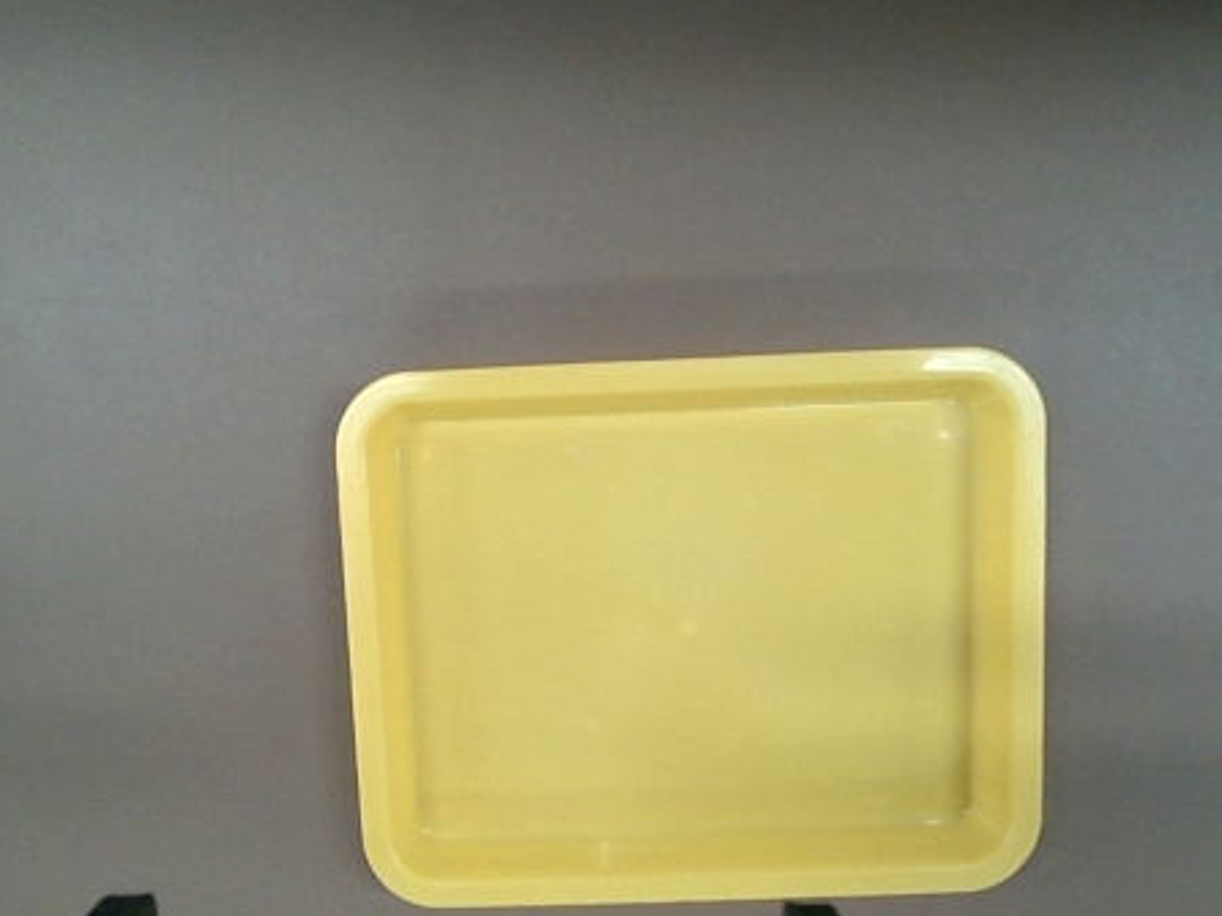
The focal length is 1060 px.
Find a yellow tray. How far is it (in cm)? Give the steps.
Position in the image: (698, 616)
Edges: (351, 645), (1039, 615)
Size in pixels = sqrt((1039 - 351)**2 + (645 - 615)**2) = 689 px
Real size ~ 33.0 cm
Distance from the camera = focal length * real size / size in pixels = 1060 * 33.0 / 689 = 50.8 cm
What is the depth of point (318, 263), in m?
0.519
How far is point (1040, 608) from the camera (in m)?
0.499
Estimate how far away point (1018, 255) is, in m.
0.506
